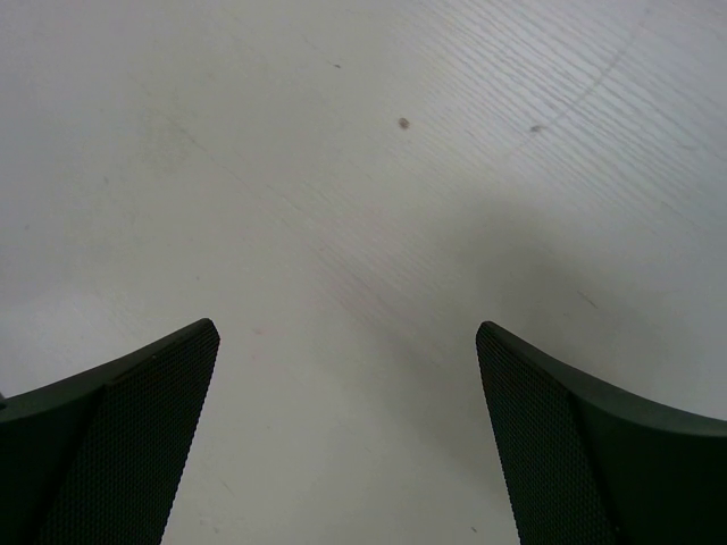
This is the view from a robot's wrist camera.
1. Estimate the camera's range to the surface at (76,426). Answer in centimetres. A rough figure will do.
about 8cm
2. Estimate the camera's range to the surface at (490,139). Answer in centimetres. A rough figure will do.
about 25cm
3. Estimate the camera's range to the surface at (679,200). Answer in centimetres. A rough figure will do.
about 22cm
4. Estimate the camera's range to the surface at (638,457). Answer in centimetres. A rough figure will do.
about 6cm
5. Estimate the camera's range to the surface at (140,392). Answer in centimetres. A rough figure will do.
about 10cm
